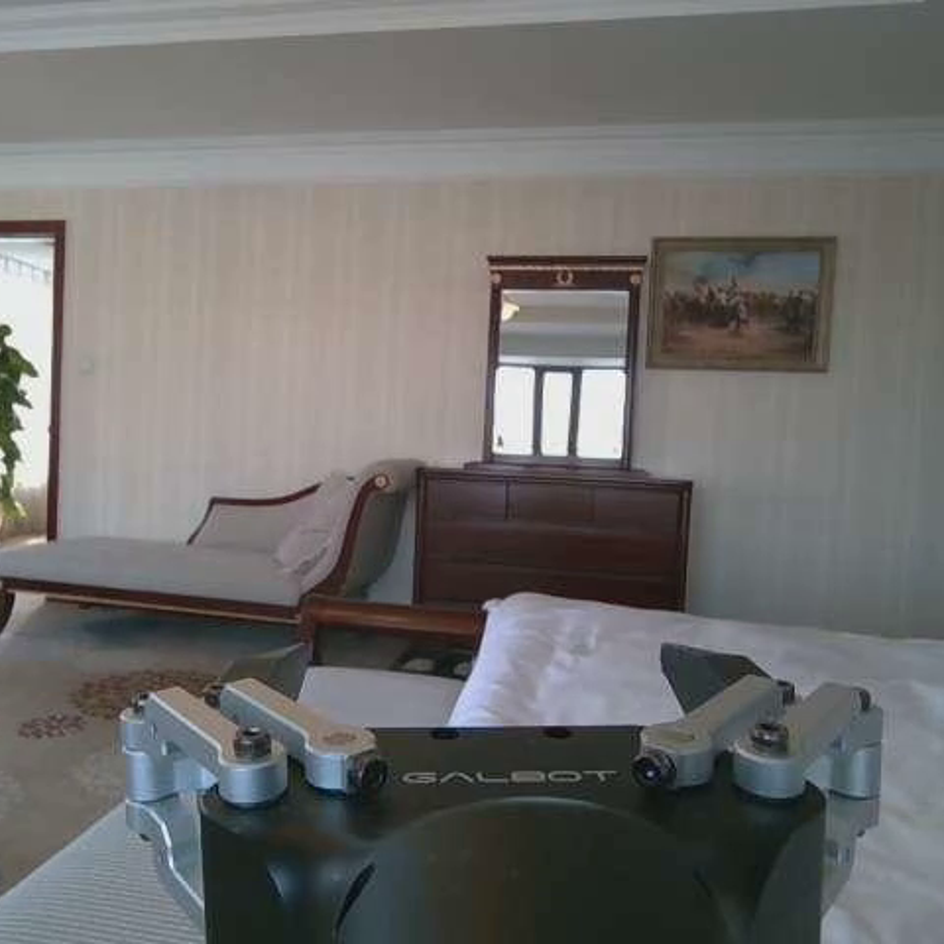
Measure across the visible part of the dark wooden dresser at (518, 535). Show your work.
True size ≈ 113.5 cm
Edges: (417, 534), (687, 539)
Size in pixels = sqrt((687 - 417)^2 + (539 - 534)^2) = 270 px
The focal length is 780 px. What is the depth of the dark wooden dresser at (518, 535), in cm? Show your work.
Depth = focal length * true size / size in pixels = 780 * 113.5 / 270 = 327.9 cm
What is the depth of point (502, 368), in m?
3.746
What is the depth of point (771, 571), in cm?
360.1
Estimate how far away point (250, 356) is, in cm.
402.5
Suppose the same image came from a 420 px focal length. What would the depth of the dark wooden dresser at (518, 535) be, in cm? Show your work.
Depth = focal length * true size / size in pixels = 420 * 113.5 / 270 = 176.6 cm
